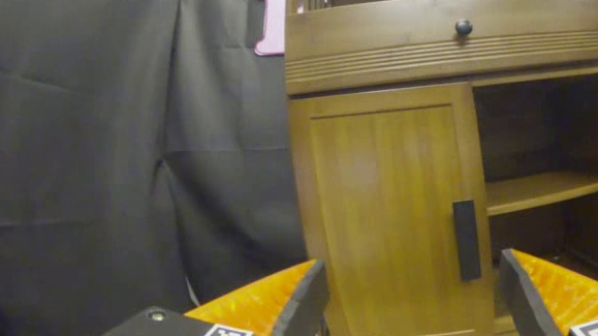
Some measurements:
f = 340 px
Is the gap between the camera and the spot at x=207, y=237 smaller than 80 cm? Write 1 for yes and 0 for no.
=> 0
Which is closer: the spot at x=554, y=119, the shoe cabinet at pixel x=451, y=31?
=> The shoe cabinet at pixel x=451, y=31 is the nearer one.
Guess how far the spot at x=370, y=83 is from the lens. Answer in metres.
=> It's about 0.47 m away.
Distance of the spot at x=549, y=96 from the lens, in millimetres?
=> Approximately 642 mm.
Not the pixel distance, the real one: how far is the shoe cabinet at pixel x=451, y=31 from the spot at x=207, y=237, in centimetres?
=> The distance is about 101 cm.
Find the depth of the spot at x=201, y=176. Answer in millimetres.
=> Depth: 1100 mm.
